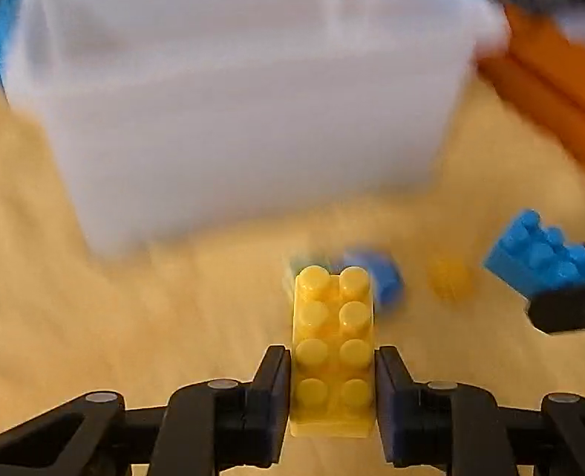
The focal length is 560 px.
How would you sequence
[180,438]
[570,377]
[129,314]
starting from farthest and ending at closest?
[129,314] → [570,377] → [180,438]

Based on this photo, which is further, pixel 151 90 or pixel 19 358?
pixel 19 358

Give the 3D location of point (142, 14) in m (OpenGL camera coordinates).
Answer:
(-0.108, 0.157, -0.361)

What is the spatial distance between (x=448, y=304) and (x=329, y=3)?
0.251m

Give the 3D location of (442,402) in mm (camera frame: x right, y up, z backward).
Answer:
(28, -31, -99)

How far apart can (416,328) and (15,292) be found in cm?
22.9

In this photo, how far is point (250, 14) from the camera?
39.0 cm

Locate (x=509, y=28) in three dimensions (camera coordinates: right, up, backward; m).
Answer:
(0.189, 0.185, -0.438)

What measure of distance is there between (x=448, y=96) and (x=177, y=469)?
0.288m

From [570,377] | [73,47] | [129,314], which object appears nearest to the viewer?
[570,377]

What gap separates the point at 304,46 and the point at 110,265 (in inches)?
6.68

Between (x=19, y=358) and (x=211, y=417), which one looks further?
(x=19, y=358)

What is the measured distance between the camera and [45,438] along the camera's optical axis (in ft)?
0.272

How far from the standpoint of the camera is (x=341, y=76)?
0.272 meters

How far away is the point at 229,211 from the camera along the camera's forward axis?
32.2 centimetres

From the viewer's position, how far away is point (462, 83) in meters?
0.309

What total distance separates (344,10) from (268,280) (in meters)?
0.233

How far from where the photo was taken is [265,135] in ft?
0.944

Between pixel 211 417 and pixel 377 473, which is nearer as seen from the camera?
pixel 211 417

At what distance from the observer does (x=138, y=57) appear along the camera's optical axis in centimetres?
38.3

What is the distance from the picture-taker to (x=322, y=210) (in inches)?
13.60

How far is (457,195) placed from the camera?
36.0 centimetres

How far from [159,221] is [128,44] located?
15.1 centimetres
